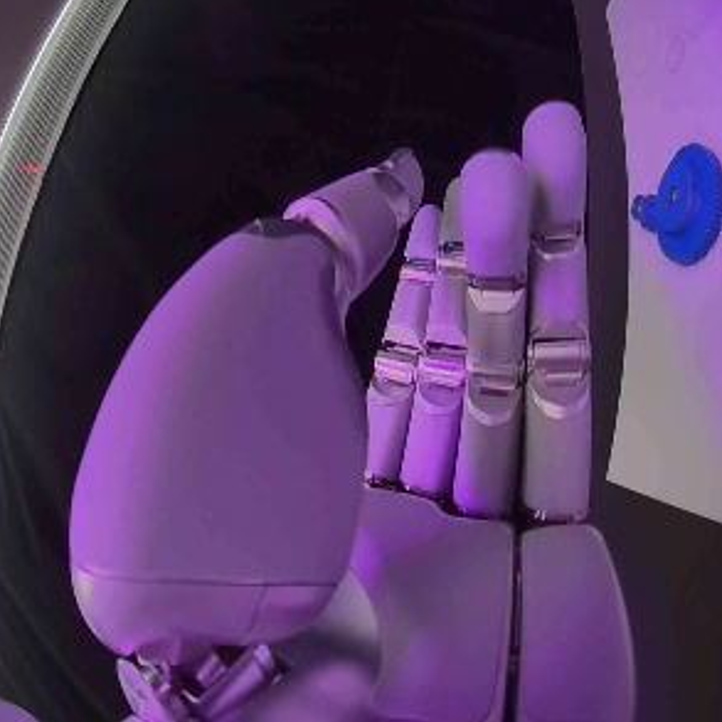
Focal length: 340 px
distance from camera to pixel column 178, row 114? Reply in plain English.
I'd estimate 29.2 inches.
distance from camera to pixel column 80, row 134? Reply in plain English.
I'd estimate 32.8 inches.
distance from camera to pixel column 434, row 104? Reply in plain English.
I'd estimate 24.1 inches.
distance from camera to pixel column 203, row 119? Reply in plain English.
I'd estimate 28.5 inches.
